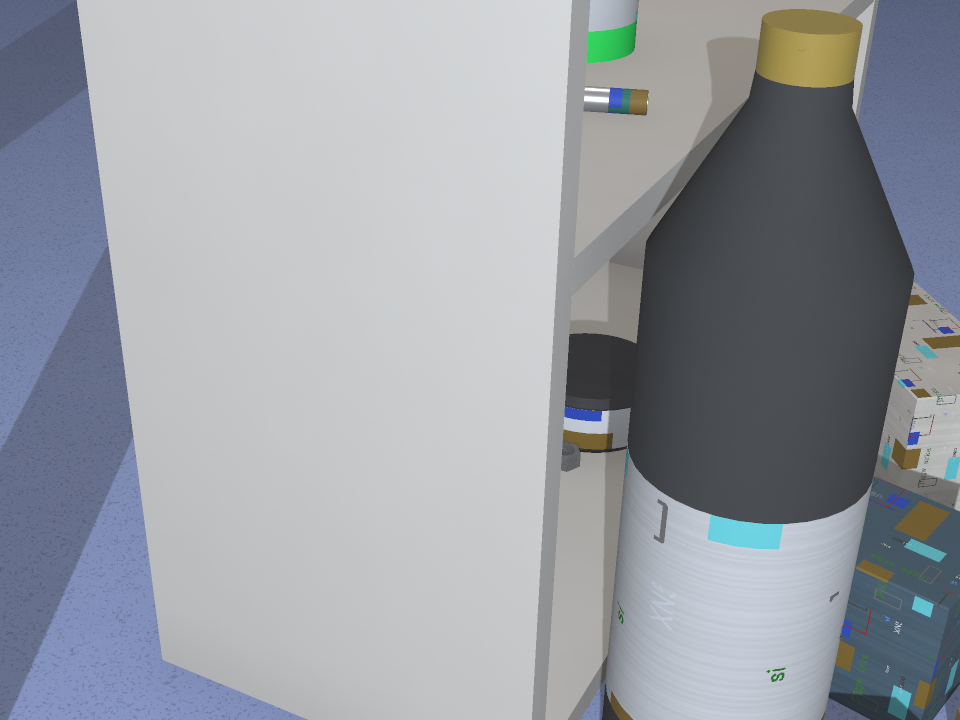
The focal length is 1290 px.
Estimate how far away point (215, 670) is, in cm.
57.5
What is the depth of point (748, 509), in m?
0.428
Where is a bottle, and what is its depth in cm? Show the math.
Position in the image: (758, 399)
Edge pixels: (635, 357), (892, 381)
Apparent size = √((892 − 635)² + (381 − 357)²) = 258 px
Actual size ≈ 8.5 cm
Distance = focal length × actual size ÷ apparent size = 1290 × 8.5 ÷ 258 = 42.5 cm
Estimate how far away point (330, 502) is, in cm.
49.4
